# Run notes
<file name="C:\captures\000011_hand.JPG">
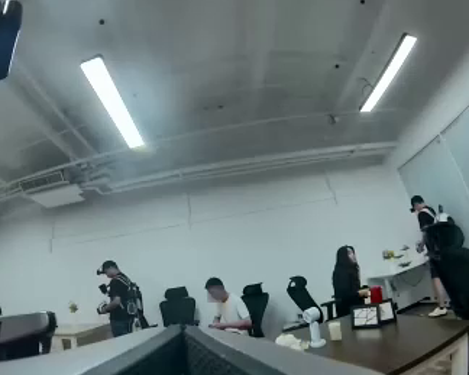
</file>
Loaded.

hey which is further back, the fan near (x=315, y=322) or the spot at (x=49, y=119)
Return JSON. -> {"result": "spot at (x=49, y=119)"}
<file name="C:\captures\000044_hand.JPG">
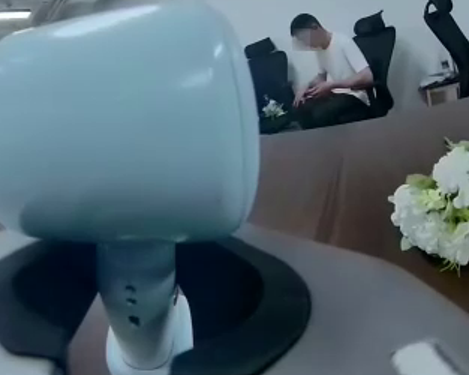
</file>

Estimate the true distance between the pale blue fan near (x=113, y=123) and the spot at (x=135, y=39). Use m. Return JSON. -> {"result_m": 0.02}
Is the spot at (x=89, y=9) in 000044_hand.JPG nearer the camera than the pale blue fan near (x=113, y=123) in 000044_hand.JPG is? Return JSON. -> {"result": false}
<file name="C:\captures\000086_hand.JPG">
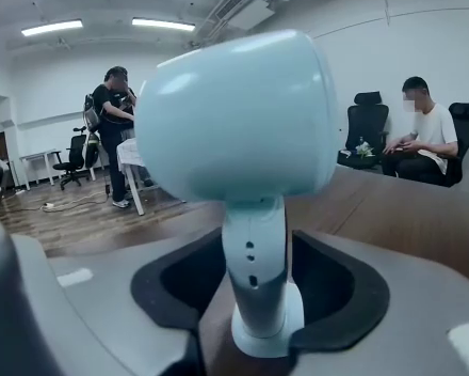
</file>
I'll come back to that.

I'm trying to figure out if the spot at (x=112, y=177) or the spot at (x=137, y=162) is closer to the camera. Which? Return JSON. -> {"result": "spot at (x=137, y=162)"}
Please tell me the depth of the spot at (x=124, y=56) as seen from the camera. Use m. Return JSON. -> {"result_m": 2.73}
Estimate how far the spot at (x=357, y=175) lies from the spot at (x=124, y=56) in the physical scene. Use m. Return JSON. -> {"result_m": 4.87}
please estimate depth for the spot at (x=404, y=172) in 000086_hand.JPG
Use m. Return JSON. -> {"result_m": 0.80}
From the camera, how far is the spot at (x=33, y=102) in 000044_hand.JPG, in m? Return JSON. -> {"result_m": 0.04}
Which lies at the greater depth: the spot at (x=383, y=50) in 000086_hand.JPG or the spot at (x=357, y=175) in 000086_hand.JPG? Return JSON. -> {"result": "spot at (x=383, y=50) in 000086_hand.JPG"}
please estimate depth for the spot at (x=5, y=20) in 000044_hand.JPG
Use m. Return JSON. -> {"result_m": 1.70}
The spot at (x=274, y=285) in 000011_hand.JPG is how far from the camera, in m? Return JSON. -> {"result_m": 2.98}
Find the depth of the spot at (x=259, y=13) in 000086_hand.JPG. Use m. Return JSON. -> {"result_m": 1.74}
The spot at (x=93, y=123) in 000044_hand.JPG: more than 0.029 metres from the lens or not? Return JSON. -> {"result": true}
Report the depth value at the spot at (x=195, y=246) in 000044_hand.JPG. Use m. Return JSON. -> {"result_m": 0.09}
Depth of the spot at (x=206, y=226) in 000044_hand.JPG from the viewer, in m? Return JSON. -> {"result_m": 0.07}
